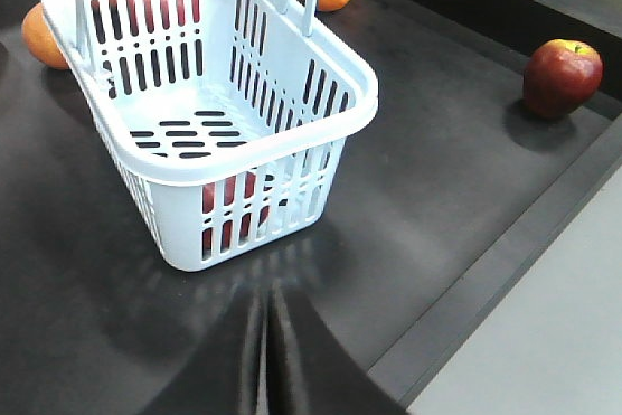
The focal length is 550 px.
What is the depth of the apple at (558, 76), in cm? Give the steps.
Physical size ≈ 7.1 cm
Opposite edges: (534, 52), (583, 101)
Size in pixels = √((583 − 534)² + (101 − 52)²) = 69 px
Depth = focal length × physical size ÷ size in pixels = 550 × 7.1 ÷ 69 = 56.6 cm
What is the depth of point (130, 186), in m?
0.474
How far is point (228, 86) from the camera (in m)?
0.618
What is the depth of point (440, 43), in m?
0.731
